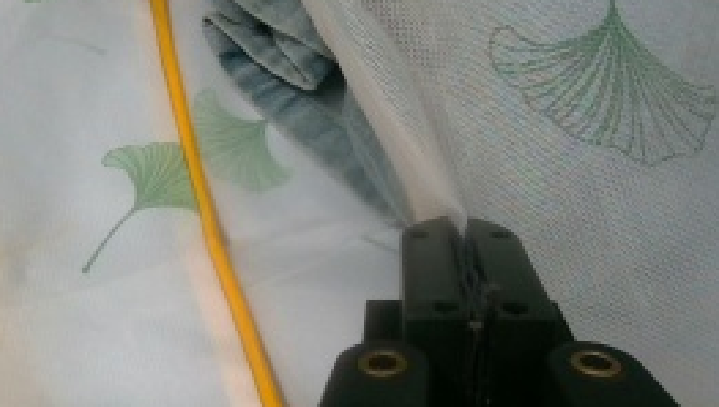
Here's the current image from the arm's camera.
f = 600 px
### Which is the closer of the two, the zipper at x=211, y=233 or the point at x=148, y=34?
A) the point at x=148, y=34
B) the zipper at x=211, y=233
B

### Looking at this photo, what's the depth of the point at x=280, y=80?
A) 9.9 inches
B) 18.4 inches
A

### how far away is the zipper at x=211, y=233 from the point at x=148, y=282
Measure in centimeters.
2.7 centimeters

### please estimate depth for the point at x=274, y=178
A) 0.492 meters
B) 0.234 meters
B

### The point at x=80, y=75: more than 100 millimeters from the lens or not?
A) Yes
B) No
A

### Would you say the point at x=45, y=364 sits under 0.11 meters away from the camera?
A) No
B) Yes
A

